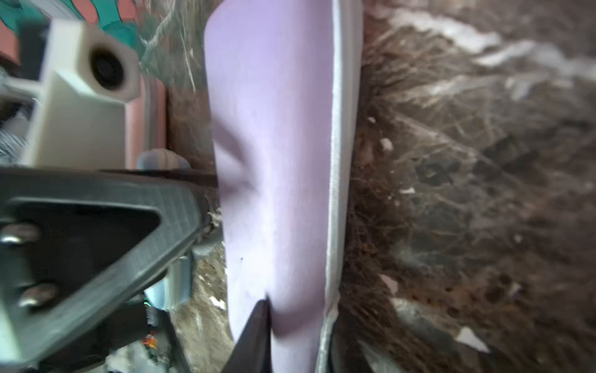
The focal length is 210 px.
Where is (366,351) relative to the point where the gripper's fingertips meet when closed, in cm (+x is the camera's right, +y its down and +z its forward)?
(3.3, 1.9, 0.2)

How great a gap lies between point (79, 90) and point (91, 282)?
100mm

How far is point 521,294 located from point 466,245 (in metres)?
0.017

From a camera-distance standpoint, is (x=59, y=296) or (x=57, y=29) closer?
(x=59, y=296)

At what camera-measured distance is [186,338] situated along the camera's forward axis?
282 mm

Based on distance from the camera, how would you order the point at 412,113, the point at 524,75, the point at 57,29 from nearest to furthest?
the point at 524,75
the point at 412,113
the point at 57,29

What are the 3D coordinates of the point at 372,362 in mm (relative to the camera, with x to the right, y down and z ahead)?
(36, 73, 96)

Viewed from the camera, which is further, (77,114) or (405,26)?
(77,114)

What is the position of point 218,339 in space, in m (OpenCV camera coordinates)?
(-0.076, 0.138, 0.210)

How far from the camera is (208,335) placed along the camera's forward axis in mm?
228

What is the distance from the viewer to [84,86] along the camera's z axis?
11.2cm

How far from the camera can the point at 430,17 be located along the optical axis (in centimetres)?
7.6

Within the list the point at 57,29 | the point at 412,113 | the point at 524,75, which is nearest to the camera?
the point at 524,75

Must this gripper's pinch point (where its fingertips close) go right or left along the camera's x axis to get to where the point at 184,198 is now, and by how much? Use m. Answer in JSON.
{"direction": "left", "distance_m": 0.039}

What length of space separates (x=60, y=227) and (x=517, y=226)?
15.8cm

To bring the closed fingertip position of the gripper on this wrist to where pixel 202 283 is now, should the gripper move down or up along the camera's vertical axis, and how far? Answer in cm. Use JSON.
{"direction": "down", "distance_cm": 4.5}

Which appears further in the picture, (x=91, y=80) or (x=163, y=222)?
(x=91, y=80)

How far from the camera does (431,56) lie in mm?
76

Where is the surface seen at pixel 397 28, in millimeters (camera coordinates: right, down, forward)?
(41, -61, 83)

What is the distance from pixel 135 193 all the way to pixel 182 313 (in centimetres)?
28.8

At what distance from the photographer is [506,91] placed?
0.206 ft

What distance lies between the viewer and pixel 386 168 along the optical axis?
8.8cm

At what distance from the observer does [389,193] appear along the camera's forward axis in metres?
0.088

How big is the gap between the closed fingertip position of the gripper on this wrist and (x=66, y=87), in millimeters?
157

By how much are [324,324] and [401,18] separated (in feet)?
0.385

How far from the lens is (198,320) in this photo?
247mm

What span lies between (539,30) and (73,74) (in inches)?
7.41
